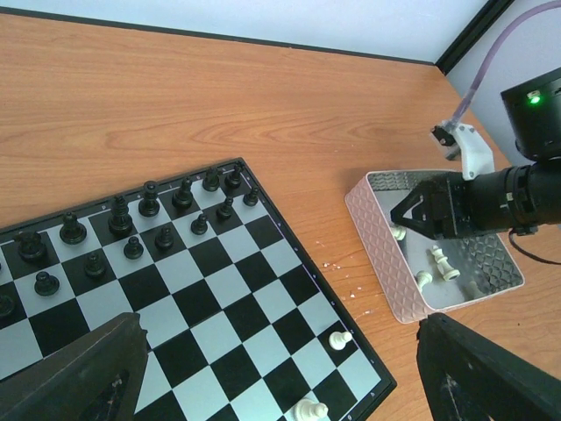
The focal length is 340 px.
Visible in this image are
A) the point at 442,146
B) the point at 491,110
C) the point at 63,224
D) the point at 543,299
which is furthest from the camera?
the point at 491,110

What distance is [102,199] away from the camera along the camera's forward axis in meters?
0.307

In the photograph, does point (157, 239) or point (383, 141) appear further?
point (383, 141)

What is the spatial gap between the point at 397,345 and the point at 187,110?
1.187 ft

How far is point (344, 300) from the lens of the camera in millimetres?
361

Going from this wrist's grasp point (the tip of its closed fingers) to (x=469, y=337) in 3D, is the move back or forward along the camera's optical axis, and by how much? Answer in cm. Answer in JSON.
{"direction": "back", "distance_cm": 2.1}

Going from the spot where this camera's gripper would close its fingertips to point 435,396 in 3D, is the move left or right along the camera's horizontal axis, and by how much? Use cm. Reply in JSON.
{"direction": "right", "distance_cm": 3.8}

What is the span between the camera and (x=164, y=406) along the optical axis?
9.54 inches

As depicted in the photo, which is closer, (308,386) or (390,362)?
(308,386)

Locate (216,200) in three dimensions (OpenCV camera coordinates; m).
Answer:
(-0.062, -0.011, 0.350)

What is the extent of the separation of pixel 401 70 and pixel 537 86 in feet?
1.555

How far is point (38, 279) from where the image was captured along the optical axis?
0.240m

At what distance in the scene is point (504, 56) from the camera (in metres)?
0.703

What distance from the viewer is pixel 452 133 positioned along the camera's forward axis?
354mm

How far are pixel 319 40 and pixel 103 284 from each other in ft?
1.889

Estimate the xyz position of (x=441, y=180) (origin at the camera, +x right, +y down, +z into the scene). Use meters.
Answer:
(0.161, -0.031, 0.335)

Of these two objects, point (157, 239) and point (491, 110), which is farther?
point (491, 110)

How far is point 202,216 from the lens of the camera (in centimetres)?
31.0

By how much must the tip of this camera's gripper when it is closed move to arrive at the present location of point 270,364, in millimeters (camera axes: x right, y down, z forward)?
(-7, 92, 189)

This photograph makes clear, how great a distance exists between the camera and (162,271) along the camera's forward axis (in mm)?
293

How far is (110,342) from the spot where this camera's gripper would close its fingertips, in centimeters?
4.4

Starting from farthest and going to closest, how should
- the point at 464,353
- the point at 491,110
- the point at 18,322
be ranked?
the point at 491,110 → the point at 18,322 → the point at 464,353

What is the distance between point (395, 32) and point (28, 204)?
0.699m

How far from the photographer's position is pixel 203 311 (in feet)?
0.942

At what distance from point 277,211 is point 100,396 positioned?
0.299 meters

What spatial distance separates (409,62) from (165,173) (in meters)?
0.625

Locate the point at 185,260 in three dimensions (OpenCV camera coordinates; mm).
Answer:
(-82, 43, 305)
